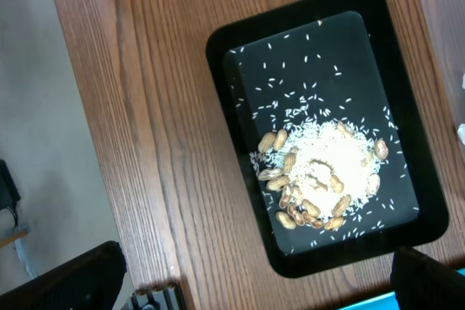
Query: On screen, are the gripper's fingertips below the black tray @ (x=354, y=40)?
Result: Yes.
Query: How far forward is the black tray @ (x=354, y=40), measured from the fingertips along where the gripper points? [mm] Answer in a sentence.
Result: The approach-axis offset between the TCP and the black tray is 273 mm.
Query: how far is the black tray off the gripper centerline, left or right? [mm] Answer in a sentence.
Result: The lateral offset of the black tray from the gripper fingertips is 108 mm right.
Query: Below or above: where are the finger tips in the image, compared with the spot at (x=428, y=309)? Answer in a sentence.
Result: The finger tips appear above the spot at (x=428, y=309) in the image.
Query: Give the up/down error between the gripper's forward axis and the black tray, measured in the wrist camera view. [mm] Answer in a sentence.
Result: In end-effector coordinates, the vertical delta from the gripper's pointing axis to the black tray is 51 mm up.
